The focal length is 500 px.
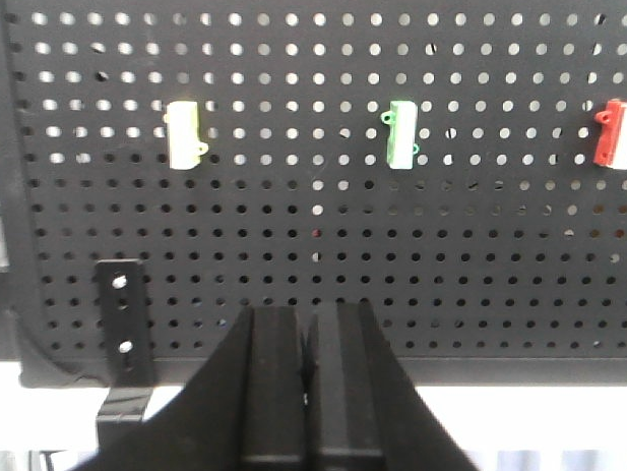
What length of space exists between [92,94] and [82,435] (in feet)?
0.70

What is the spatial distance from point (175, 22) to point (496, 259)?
243mm

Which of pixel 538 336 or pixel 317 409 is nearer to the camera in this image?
pixel 317 409

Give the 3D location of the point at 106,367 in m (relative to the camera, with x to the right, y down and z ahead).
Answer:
(-0.140, 0.089, 0.342)

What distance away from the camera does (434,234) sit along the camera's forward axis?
319mm

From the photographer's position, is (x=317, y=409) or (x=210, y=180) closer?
(x=317, y=409)

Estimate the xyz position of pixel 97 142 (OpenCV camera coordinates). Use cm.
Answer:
(-13.0, -5.6, 29.7)

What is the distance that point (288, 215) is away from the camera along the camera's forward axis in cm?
31.4

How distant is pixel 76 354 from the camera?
13.39 inches

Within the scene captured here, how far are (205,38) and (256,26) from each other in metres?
0.03

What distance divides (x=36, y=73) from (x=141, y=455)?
11.37 inches

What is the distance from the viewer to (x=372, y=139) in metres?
0.30

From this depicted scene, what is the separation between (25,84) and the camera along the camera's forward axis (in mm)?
287

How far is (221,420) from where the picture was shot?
0.235ft

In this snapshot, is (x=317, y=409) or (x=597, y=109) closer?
(x=317, y=409)

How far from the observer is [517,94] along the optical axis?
29.5 centimetres

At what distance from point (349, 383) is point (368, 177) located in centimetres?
23.3

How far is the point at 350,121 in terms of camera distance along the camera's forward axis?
297 millimetres

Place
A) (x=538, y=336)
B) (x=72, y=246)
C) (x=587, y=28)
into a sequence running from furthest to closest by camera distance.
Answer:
(x=538, y=336) → (x=72, y=246) → (x=587, y=28)

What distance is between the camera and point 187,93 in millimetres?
290

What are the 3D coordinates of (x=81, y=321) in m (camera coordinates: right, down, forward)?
(-0.153, 0.057, 0.333)

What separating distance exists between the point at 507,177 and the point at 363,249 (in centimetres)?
9.9

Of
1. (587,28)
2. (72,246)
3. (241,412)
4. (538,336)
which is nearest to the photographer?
(241,412)
